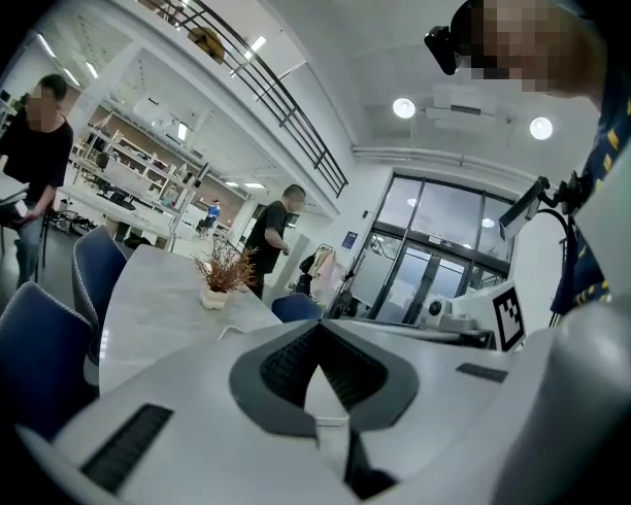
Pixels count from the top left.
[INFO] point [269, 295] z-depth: 159 in.
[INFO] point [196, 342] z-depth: 13 in.
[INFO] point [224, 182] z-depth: 203 in.
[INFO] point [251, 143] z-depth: 91 in.
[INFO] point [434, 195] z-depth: 134 in.
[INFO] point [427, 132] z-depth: 115 in.
